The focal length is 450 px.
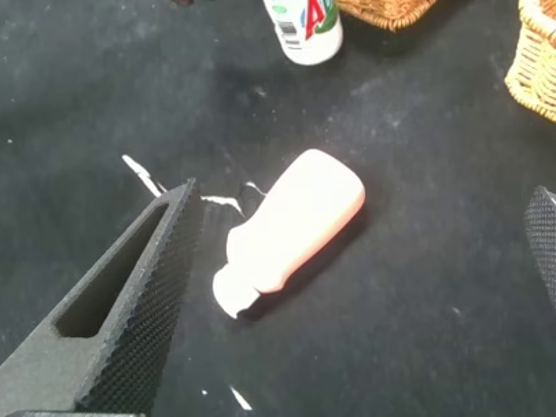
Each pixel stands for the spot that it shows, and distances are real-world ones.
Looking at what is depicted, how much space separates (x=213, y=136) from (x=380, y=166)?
0.141 metres

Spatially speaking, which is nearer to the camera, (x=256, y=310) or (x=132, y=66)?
(x=256, y=310)

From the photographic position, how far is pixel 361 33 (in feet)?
1.216

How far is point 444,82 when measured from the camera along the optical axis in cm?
32.1

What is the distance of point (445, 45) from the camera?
33.6 centimetres

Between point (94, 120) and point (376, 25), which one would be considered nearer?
point (376, 25)

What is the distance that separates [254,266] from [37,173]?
0.806ft

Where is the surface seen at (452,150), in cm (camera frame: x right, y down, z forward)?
(11.9, -4.0, 29.4)

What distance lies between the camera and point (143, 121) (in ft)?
1.320

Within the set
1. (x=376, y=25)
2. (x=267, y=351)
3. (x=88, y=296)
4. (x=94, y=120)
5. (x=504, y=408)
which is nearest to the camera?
(x=88, y=296)

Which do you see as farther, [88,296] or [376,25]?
[376,25]

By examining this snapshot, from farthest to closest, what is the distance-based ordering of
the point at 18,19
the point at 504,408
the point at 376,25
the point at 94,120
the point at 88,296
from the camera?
1. the point at 18,19
2. the point at 94,120
3. the point at 376,25
4. the point at 504,408
5. the point at 88,296

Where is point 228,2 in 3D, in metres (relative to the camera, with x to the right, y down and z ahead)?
(-0.046, -0.199, 0.443)

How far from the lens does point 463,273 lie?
25.5 cm

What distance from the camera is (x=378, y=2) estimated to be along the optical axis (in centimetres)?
35.3

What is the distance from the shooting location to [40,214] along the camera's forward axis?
1.278ft

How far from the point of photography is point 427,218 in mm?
278

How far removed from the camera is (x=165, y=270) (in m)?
0.104

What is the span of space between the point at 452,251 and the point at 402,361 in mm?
73

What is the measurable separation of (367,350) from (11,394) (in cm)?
21.1

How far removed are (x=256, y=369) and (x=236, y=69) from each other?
0.253m

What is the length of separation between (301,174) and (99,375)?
0.228 metres

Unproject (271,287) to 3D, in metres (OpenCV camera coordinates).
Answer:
(-0.003, 0.048, 0.274)
